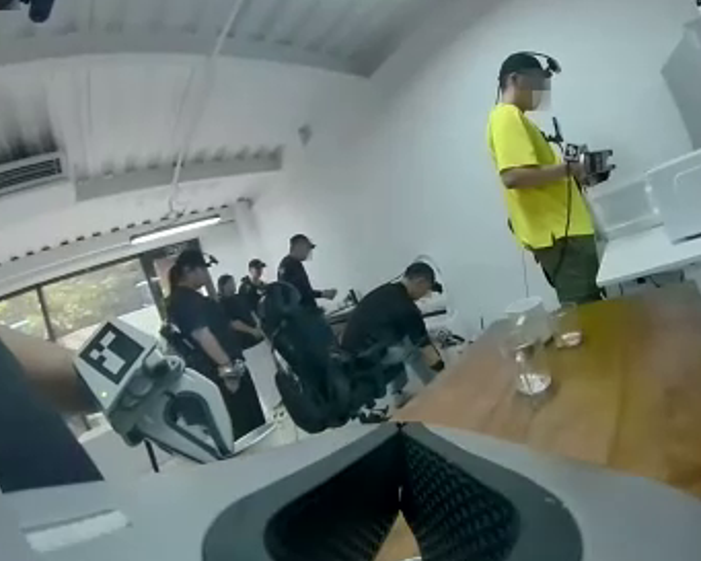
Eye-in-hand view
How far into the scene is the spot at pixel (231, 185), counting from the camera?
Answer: Roughly 4.27 m.
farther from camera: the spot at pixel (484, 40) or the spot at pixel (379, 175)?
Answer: The spot at pixel (379, 175).
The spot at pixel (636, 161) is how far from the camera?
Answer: Roughly 1.24 m.
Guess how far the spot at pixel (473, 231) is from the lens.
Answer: Roughly 2.19 m.
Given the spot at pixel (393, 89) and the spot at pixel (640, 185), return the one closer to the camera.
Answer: The spot at pixel (640, 185).
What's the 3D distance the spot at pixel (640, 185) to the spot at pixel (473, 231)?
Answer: Roughly 1.28 m.
